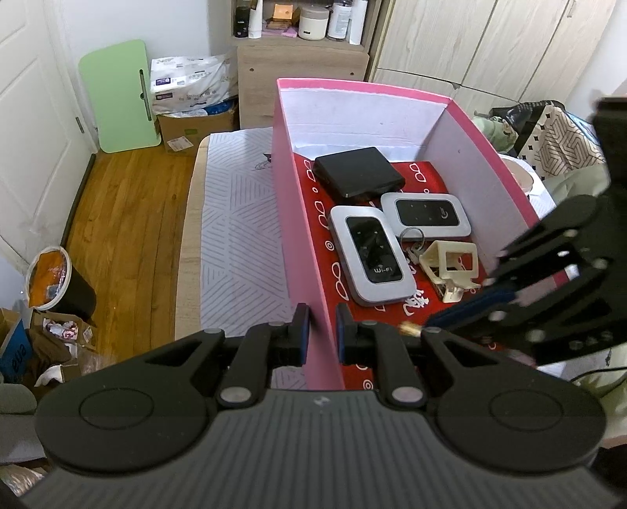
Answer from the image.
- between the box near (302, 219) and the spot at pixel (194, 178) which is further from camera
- the spot at pixel (194, 178)
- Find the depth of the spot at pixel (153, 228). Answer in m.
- 1.064 m
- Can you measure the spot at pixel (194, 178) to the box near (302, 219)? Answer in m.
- 0.209 m
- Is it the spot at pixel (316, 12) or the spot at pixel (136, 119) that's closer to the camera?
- the spot at pixel (316, 12)
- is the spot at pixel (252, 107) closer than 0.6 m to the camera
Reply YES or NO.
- NO
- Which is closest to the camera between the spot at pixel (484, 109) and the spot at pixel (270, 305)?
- the spot at pixel (270, 305)
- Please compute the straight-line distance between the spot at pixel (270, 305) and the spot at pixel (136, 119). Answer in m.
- 1.394 m
